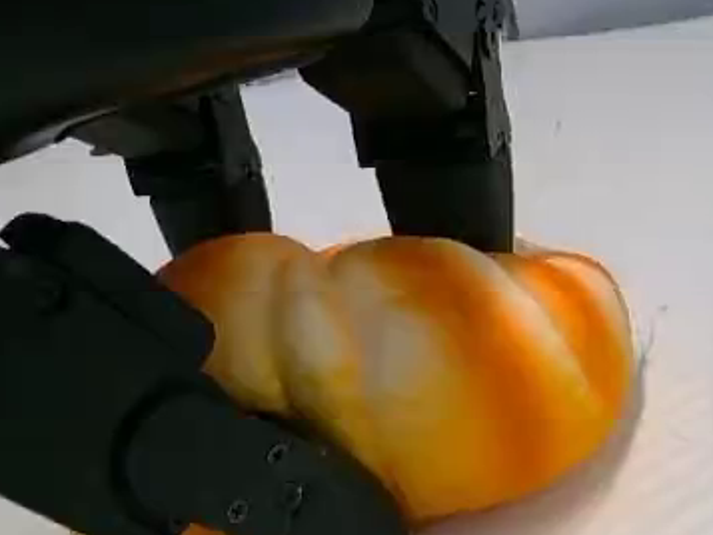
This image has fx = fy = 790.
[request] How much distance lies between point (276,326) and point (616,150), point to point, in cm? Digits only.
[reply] 18.8
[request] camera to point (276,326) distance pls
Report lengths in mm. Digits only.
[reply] 117
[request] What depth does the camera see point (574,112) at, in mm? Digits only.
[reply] 309
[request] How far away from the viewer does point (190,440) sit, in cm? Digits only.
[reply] 9.3
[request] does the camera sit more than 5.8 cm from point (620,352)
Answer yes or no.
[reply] Yes
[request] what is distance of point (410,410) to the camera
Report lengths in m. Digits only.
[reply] 0.120
